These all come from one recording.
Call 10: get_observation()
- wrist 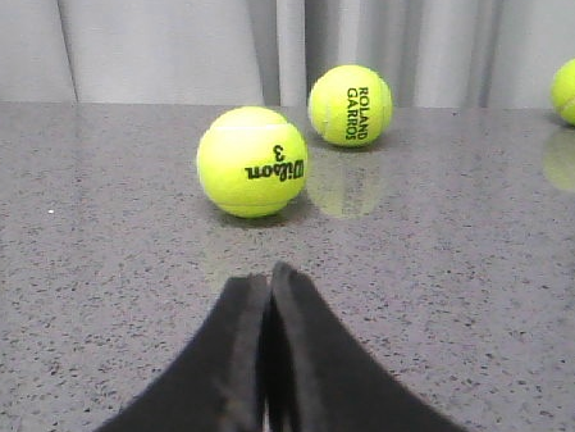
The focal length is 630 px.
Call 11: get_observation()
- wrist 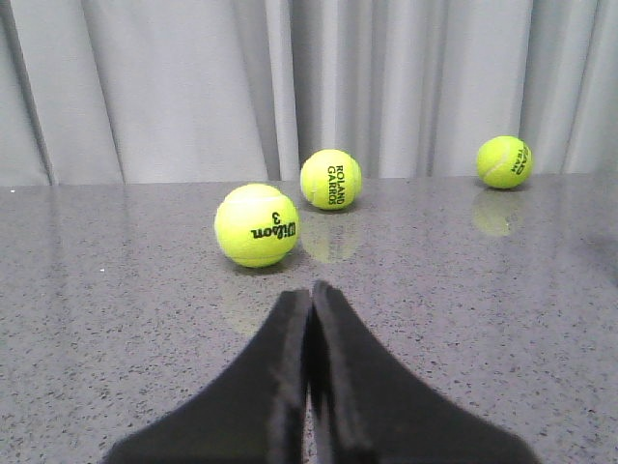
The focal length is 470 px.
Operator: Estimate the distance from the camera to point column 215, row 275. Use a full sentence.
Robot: The z-distance from the camera to point column 215, row 275 is 382 millimetres.
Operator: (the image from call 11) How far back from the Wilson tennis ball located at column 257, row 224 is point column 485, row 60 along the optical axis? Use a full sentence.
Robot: The difference in camera distance, point column 485, row 60 minus the Wilson tennis ball located at column 257, row 224, is 255 millimetres.
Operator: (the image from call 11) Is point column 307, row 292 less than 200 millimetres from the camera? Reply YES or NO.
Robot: YES
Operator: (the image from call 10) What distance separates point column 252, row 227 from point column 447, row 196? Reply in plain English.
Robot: Straight-line distance, point column 252, row 227 to point column 447, row 196: 138 millimetres.
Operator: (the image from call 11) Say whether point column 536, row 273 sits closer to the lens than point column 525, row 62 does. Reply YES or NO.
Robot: YES
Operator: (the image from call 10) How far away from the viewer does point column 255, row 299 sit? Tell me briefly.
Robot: Point column 255, row 299 is at a depth of 108 millimetres.
